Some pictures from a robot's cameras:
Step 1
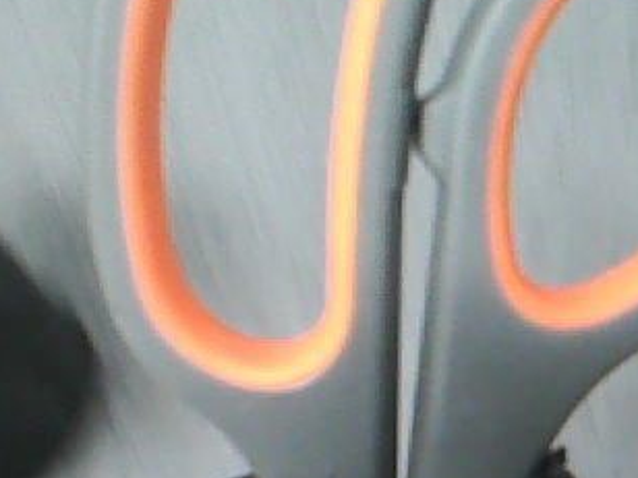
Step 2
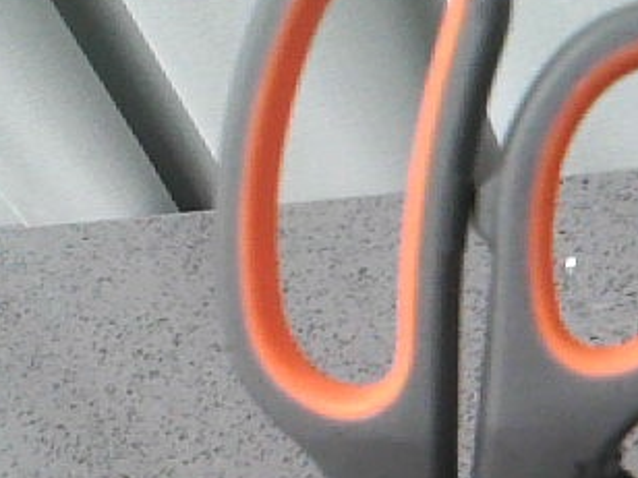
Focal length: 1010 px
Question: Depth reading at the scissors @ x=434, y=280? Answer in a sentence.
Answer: From the viewpoint of this photo, the scissors @ x=434, y=280 is 0.123 metres away.

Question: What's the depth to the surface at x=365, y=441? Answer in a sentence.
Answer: The distance from the camera to the surface at x=365, y=441 is 0.125 metres.

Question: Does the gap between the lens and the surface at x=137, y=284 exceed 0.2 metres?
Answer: Yes.

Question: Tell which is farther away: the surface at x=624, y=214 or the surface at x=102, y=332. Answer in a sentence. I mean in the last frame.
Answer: Comparing the surface at x=624, y=214 with the surface at x=102, y=332, the object at greater depth is the surface at x=102, y=332.

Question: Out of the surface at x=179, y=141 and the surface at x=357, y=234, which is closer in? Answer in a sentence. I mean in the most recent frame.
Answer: Of the two, the surface at x=179, y=141 and the surface at x=357, y=234, the one nearest the camera is the surface at x=357, y=234.

